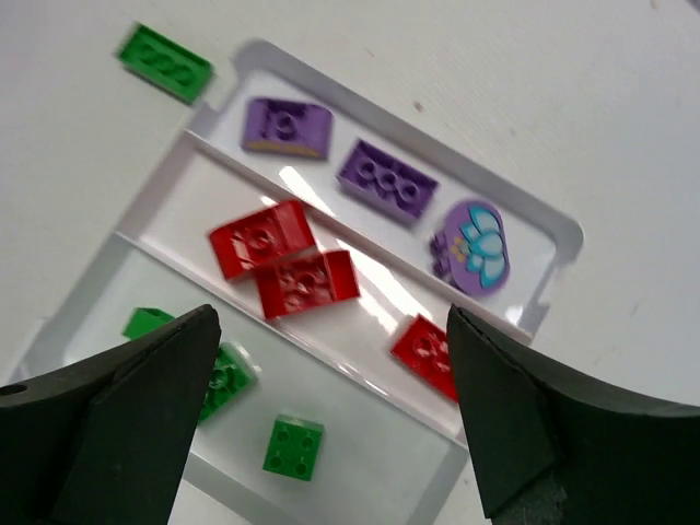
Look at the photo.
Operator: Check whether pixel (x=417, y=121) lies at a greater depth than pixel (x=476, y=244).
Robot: yes
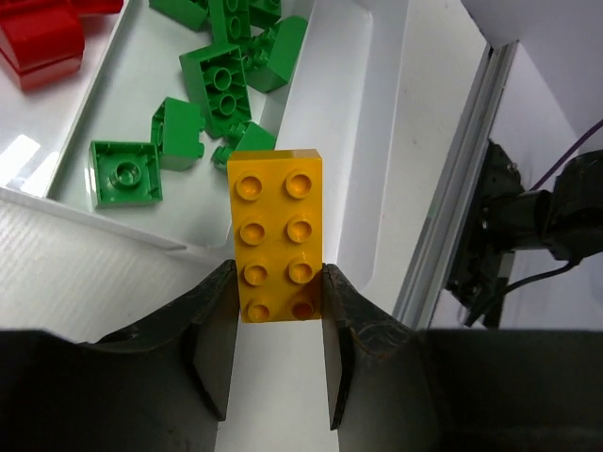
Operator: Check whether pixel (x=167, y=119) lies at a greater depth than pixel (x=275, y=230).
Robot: yes
